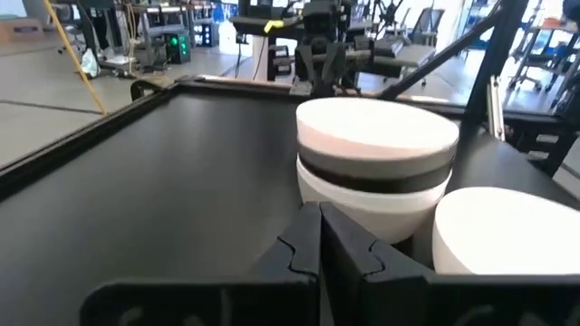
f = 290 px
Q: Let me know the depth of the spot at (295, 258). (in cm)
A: 6.4 cm.
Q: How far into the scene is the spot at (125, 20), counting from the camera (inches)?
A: 163.9 in.
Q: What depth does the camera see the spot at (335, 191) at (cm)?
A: 27.3 cm.
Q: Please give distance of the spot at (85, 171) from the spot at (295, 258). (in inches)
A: 17.4 in.
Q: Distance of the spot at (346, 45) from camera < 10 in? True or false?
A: False.
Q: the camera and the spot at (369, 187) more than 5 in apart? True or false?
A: True.
